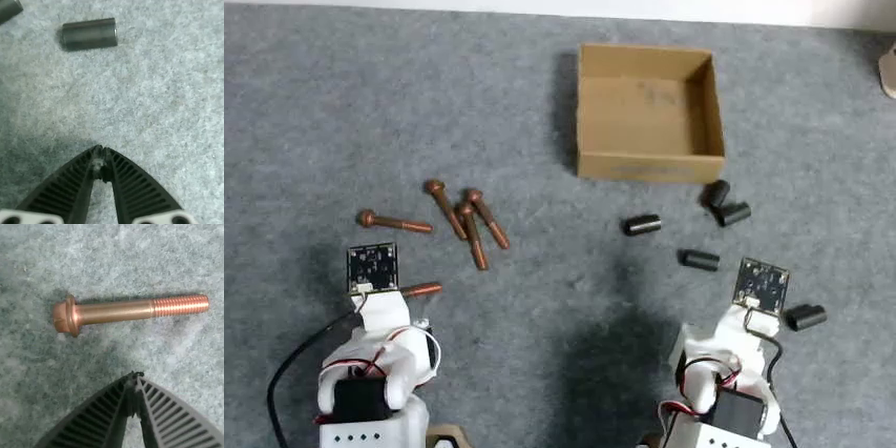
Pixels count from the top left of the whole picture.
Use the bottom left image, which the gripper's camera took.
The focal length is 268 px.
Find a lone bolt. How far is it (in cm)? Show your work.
Pixel: (130, 311)
Endpoints: (52, 316), (179, 314)
Size in pixels = √((179 - 52)² + (316 - 314)²) = 127 px
True size ≈ 5.9 cm
Distance = focal length · true size / size in pixels = 268 · 5.9 / 127 = 12.5 cm
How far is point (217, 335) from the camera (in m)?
0.136
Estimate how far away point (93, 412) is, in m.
0.097
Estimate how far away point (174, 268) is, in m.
0.139
